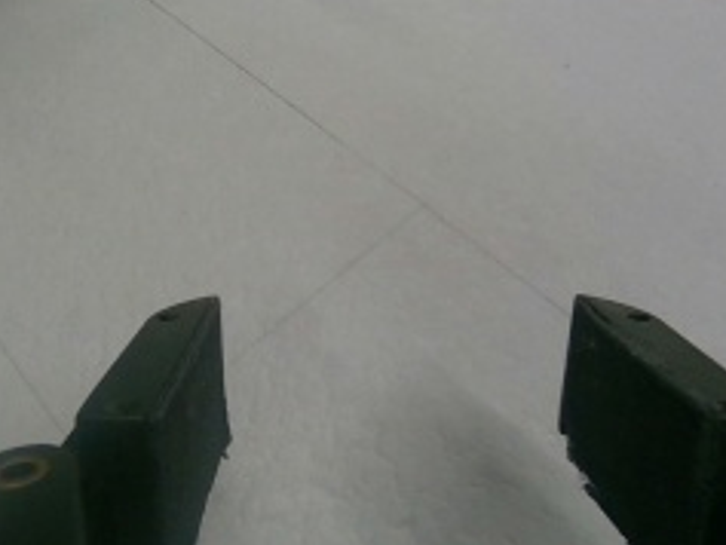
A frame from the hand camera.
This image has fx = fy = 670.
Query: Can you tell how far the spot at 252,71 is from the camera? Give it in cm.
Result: 18.8
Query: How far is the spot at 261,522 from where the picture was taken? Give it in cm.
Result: 12.3
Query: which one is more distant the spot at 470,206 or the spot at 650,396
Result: spot at 470,206
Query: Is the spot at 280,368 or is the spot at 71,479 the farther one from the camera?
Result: spot at 280,368
